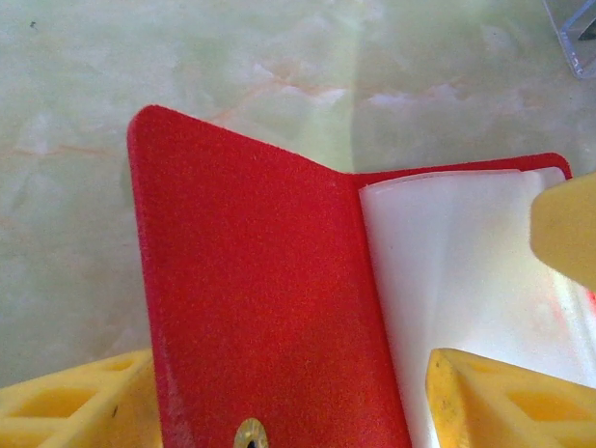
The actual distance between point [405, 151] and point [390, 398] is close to 77 millimeters.
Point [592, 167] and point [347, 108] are 102 millimeters apart.
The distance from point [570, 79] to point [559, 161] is 42 millimeters.
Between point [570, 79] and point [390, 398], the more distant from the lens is point [570, 79].
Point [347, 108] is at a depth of 126 millimeters.
